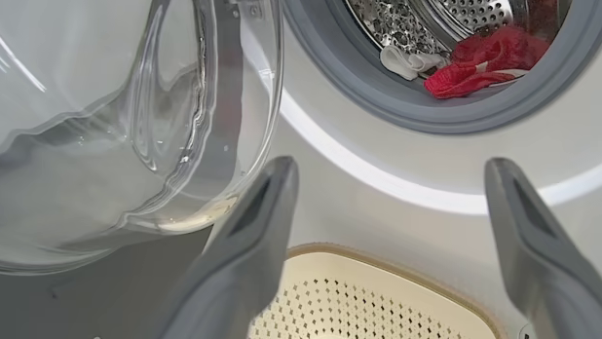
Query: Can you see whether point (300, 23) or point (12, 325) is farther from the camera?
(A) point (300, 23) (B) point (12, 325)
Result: A
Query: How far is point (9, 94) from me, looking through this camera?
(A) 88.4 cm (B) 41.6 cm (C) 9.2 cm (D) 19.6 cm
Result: D
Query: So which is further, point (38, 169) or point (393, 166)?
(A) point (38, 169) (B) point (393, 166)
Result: B
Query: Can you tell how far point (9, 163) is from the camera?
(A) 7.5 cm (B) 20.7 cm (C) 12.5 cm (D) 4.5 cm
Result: B
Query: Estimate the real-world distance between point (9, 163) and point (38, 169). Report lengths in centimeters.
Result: 1.2 cm.
